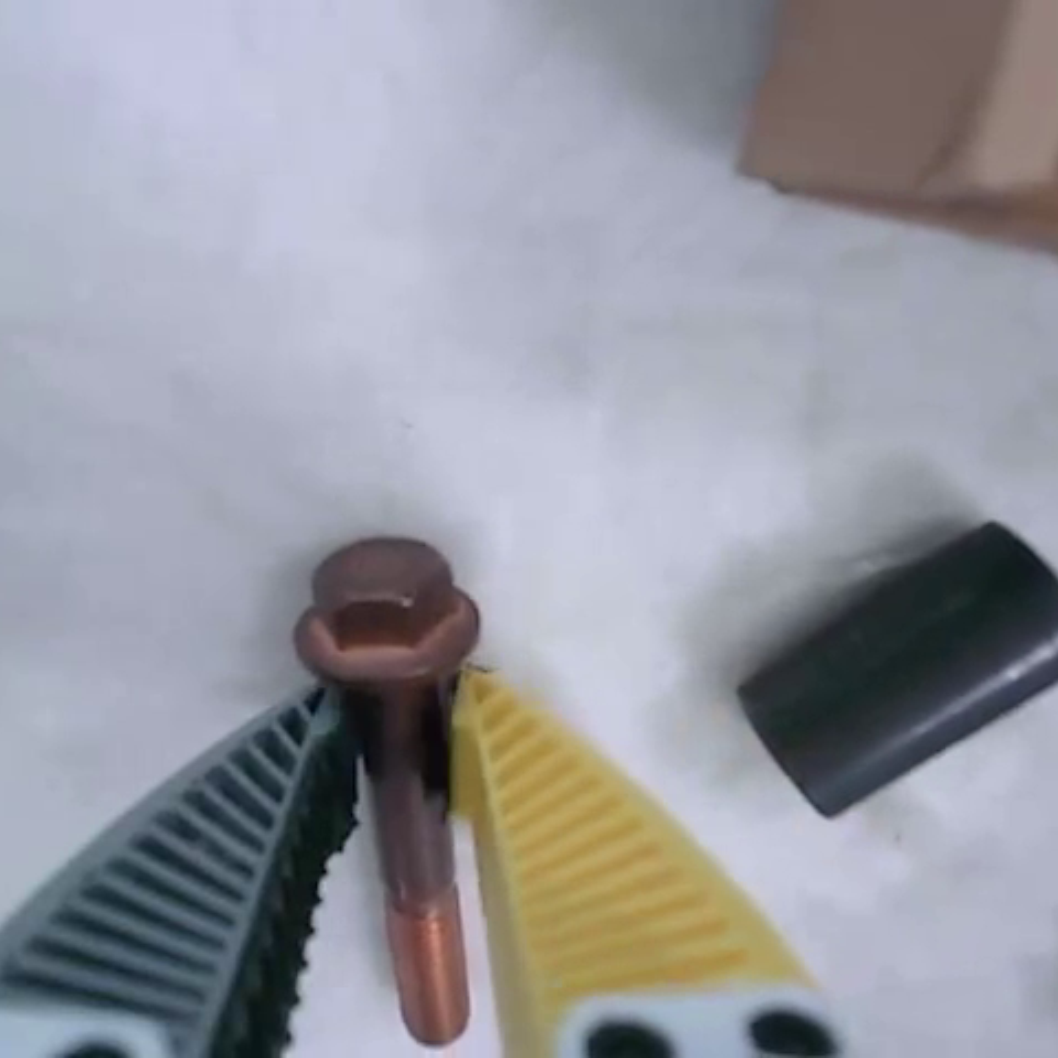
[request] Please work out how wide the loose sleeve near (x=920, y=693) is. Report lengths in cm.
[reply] 2.0cm
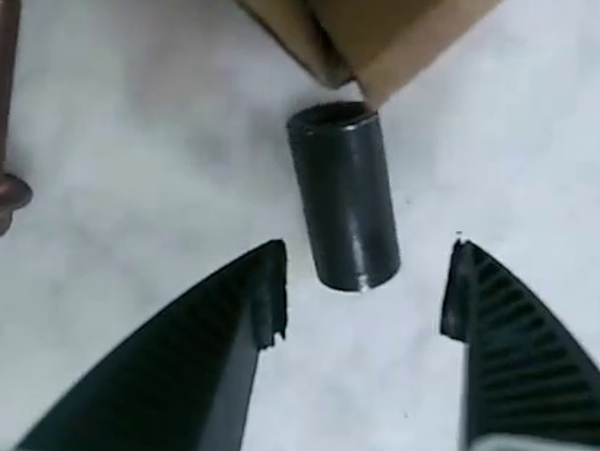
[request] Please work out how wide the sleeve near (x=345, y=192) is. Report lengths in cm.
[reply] 1.9cm
